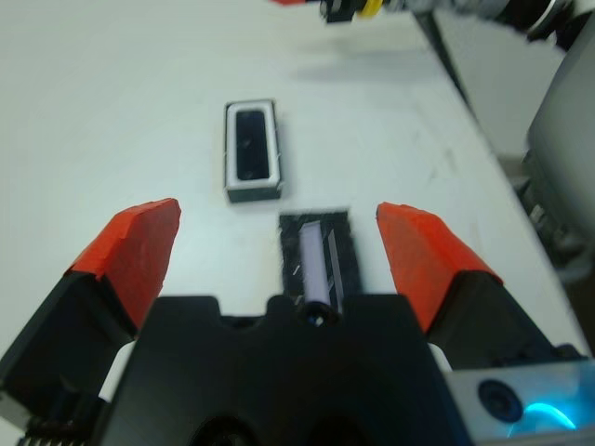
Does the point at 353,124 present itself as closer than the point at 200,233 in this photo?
No

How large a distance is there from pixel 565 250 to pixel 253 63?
380 millimetres

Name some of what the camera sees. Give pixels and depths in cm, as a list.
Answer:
- box (252, 163): 23.2 cm
- lid (316, 260): 18.7 cm

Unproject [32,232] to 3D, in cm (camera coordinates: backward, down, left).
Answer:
(-23.2, -0.1, 20.8)

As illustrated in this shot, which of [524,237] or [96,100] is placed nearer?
[524,237]

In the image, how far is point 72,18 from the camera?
1.392ft

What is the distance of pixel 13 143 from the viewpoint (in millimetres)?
287

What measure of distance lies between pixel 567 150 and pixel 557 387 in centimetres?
27.9

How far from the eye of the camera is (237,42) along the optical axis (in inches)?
14.19

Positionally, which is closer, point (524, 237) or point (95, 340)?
point (95, 340)

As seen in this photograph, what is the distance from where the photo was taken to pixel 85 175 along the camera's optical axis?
26.0cm

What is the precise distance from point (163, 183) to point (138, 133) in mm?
78

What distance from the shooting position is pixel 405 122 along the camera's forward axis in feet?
0.913

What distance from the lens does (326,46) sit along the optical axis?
1.137ft

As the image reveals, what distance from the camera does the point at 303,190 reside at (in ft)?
0.794

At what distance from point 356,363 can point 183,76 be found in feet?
1.225

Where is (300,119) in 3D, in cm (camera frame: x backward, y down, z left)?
(-28.6, -11.7, -2.1)

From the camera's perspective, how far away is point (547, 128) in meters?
0.240
